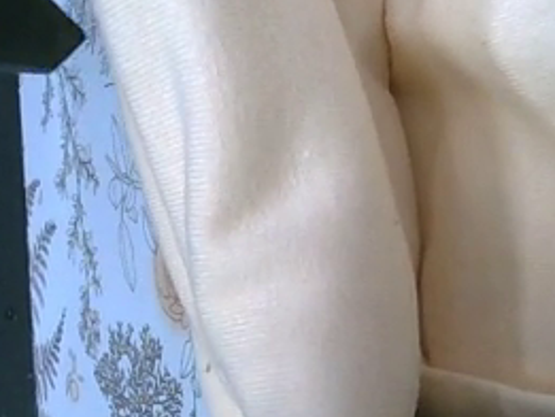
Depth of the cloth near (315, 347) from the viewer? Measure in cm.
9.8 cm
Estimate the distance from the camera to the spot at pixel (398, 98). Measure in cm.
13.5 cm
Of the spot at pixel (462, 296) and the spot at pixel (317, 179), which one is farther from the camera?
The spot at pixel (462, 296)
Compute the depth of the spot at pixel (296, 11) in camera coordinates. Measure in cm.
10.7 cm
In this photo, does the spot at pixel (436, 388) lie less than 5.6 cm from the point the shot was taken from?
No
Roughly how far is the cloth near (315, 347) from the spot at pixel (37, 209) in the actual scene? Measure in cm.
22.6 cm
